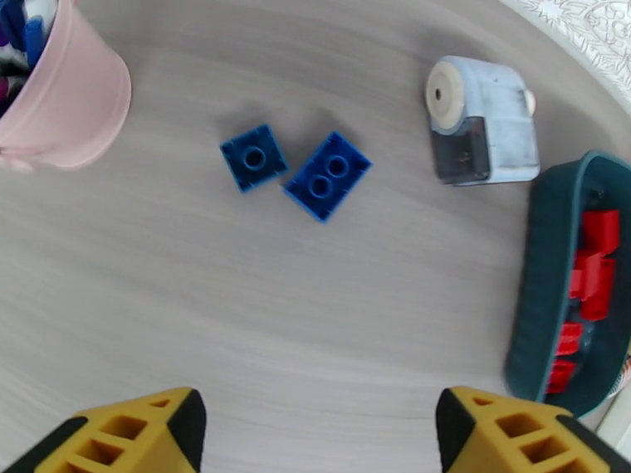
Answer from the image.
Input: With col = int(2 * x / width), which index would the white-grey cube gadget at pixel x=481, y=133 get, column 0 or column 1?
Output: Column 1
Input: Which side of the image centre is crowded by the white-grey cube gadget at pixel x=481, y=133, right or left?
Output: Right
Input: A card covers exactly one half of the image, right or left. Which half must it be if the pink cup at pixel x=50, y=99 is hidden?
Output: Left
